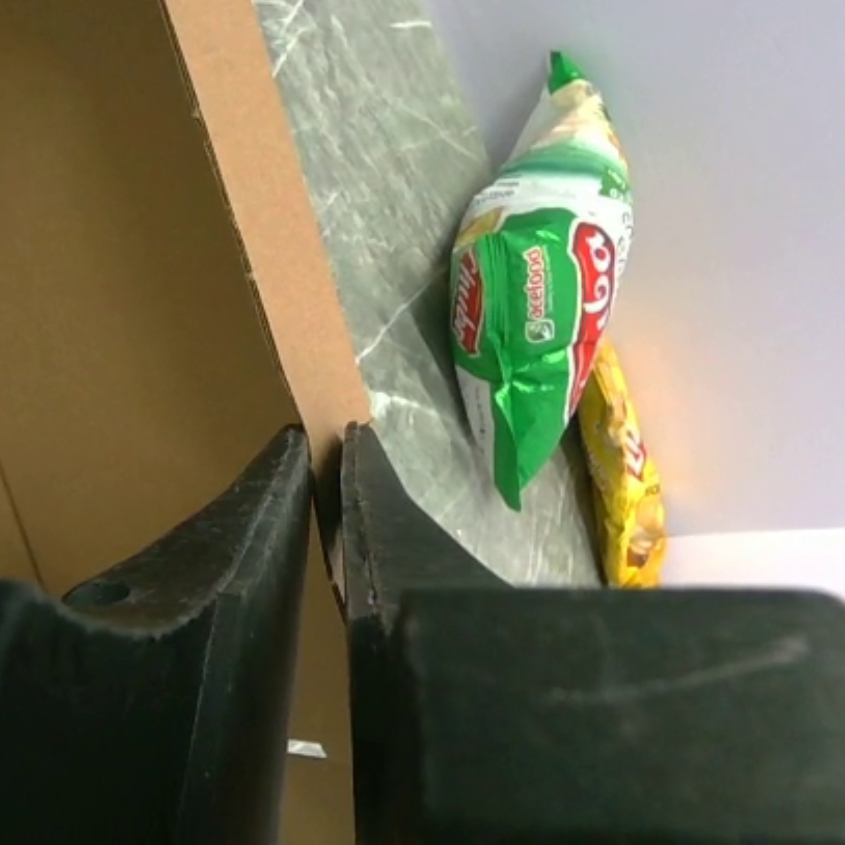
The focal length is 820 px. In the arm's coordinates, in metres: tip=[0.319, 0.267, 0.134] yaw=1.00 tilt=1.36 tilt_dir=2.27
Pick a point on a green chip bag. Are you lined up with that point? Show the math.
Green chip bag: pixel (547, 233)
Going straight down, the gripper lands at: (154, 468)
Offset right in the picture ≈ 0.241 m
Offset up in the picture ≈ 0.155 m
Picture right, in the arm's axes = (cos(yaw), sin(yaw)) = (cos(1.00), sin(1.00)) = (0.540, 0.841)
Picture up, in the arm's axes = (-sin(yaw), cos(yaw)) = (-0.841, 0.540)
Move = offset right * picture right + offset up * picture up = 0.241 * (0.540, 0.841) + 0.155 * (-0.841, 0.540) = (0.000, 0.286) m
Target = tip + move = (0.319, 0.267) + (0.000, 0.286) = (0.319, 0.553) m
Distance to move = sqrt(0.000^2 + 0.286^2) = 0.286 m
Lined up (within 0.02 m)? 0.286 >= 0.02, so no
